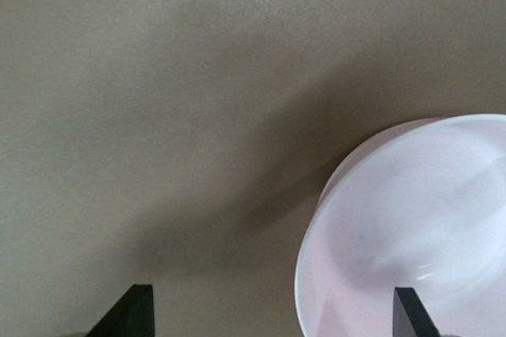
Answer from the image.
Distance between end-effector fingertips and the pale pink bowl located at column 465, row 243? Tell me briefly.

8.6 centimetres in a straight line.

